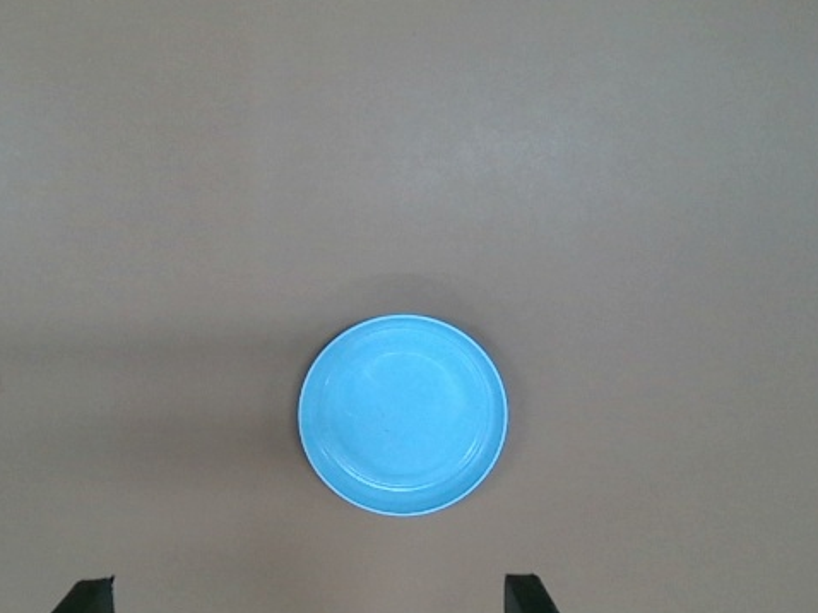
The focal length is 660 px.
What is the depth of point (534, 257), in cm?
62.1
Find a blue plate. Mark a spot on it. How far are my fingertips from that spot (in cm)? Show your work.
Where the fingertips would meet: at (309, 588), depth ≈ 16.4 cm
Blue plate: at (404, 411), depth ≈ 64.8 cm
Ahead = object depth - fingertip depth = 64.8 - 16.4 = 48.4 cm
Right of the fingertips ≈ 6.1 cm
Down from the fingertips ≈ 0.3 cm
Straight-line distance = sqrt(ahead^2 + right^2 + down^2) = sqrt(48.4^2 + 6.1^2 + 0.3^2) = 48.8 cm
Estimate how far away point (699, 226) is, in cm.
61.0
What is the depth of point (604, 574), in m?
0.67
